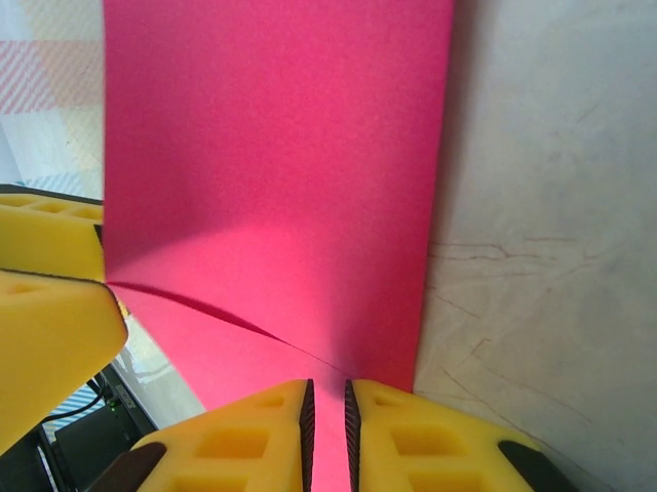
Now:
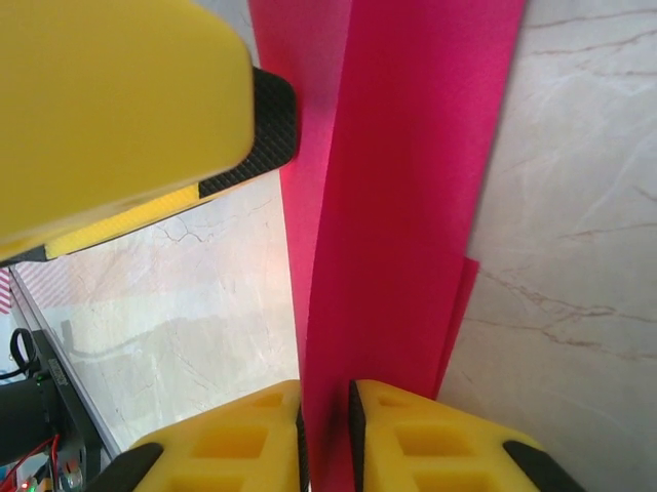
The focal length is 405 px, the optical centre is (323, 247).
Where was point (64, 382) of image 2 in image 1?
[132, 405]
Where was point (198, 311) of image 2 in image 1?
hidden
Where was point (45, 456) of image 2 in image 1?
hidden
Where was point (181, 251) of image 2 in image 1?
hidden
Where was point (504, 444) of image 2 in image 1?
on the gripper
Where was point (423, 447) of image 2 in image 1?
on the gripper
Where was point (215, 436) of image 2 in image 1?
on the gripper
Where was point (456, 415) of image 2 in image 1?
on the gripper
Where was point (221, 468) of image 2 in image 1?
on the gripper
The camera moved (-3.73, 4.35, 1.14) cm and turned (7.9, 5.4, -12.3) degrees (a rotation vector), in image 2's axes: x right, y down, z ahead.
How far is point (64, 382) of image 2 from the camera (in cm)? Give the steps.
In image 1: (132, 405)
Lens distortion: small
Without the rotation = (132, 405) rotated by (-7.9, -5.4, 12.3) degrees = (29, 429)
Disparity in y = 429 - 382 = 47 px
Pixels from centre = 429 - 247 = 182 px
Depth = (focal length * move down - pixels from centre * move ahead) / disparity = (405 * 4.35 - 182 * 1.14) / 47 = (1761.75 - 207.48) / 47 = 1554.27 / 47 = 33.1 cm
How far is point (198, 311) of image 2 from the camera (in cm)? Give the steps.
In image 1: hidden, so can't triangulate
Depth by eye: about 15.9 cm
